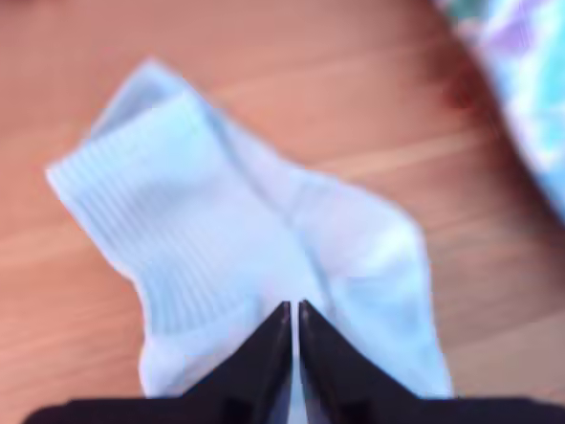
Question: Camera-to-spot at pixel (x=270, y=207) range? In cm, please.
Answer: roughly 20 centimetres

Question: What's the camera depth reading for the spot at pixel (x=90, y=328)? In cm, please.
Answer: roughly 19 centimetres

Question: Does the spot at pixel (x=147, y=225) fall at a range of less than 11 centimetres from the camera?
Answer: no

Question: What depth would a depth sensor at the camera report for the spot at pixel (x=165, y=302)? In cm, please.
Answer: roughly 18 centimetres

